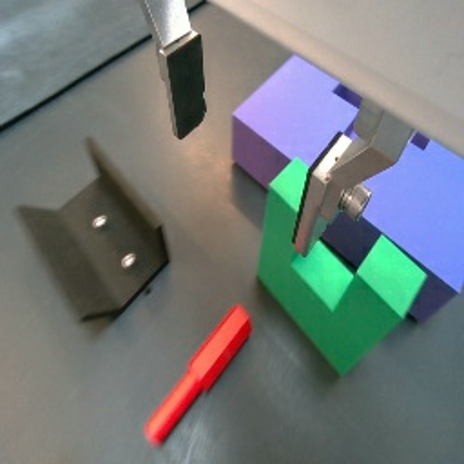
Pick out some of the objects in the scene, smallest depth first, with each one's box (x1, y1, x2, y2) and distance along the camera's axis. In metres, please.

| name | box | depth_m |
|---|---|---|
| green U-shaped block | [257, 160, 426, 375] | 0.192 |
| red plastic peg | [145, 304, 252, 446] | 0.231 |
| purple block | [234, 56, 464, 321] | 0.245 |
| black metal bracket | [18, 140, 169, 321] | 0.281 |

